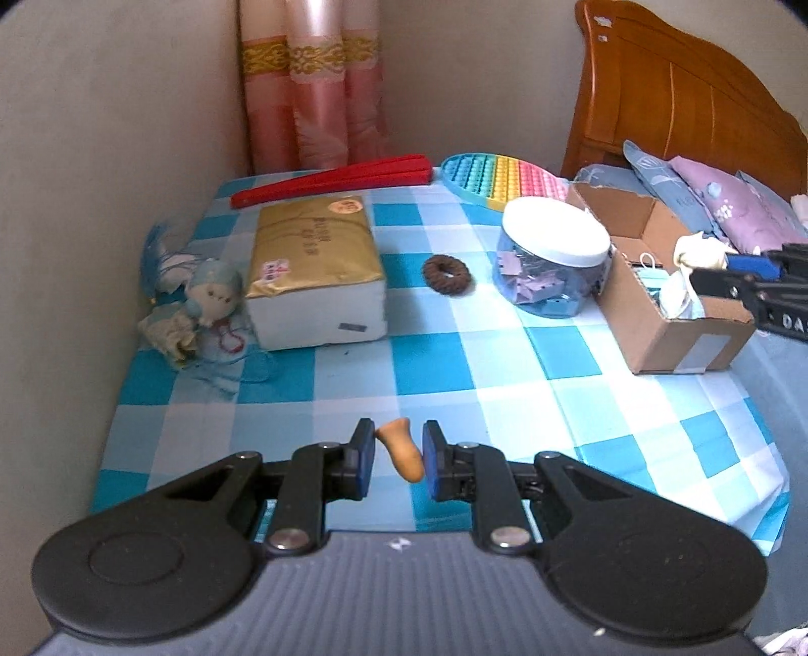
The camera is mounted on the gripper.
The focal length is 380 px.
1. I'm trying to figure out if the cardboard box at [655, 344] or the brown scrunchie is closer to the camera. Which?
cardboard box
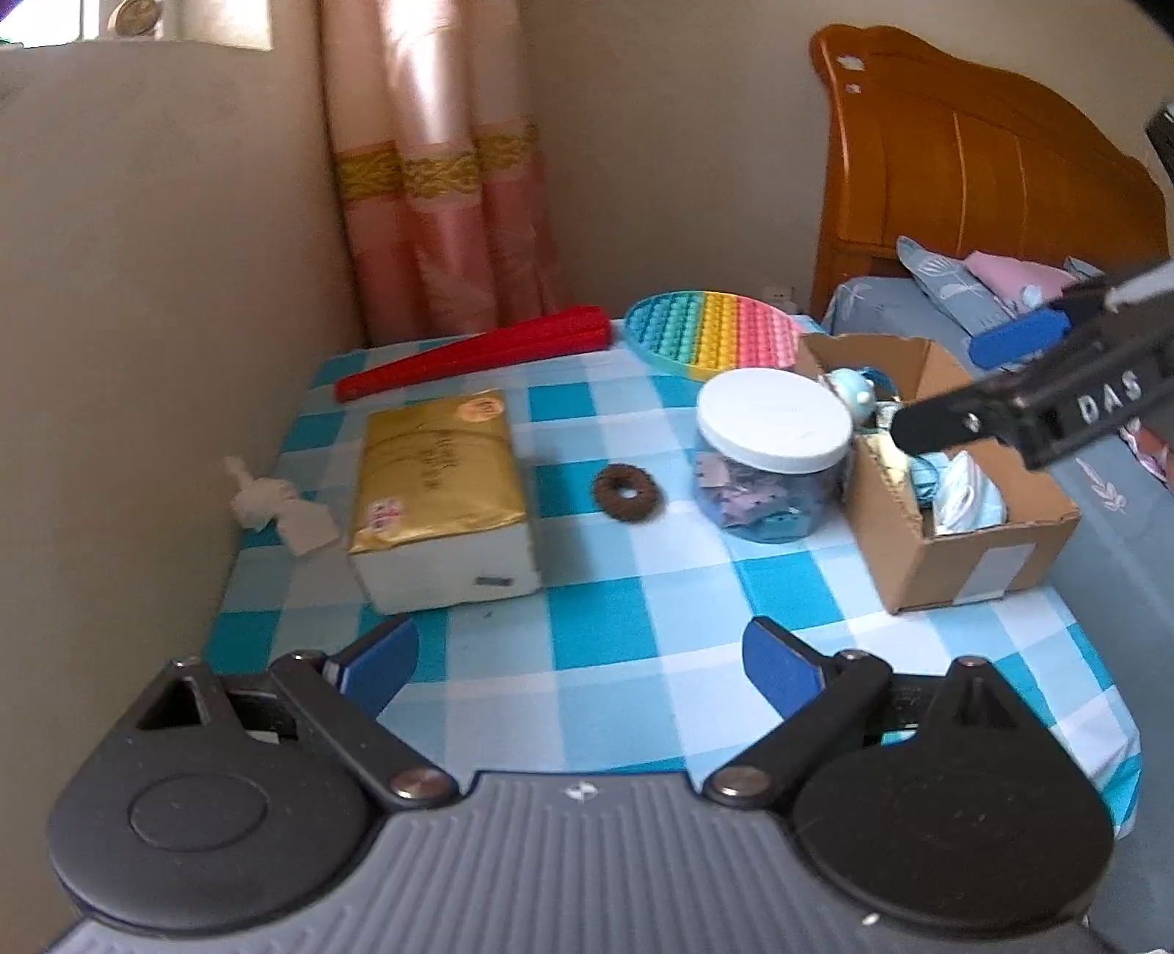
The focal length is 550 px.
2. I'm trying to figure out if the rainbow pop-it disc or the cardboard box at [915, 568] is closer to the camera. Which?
cardboard box
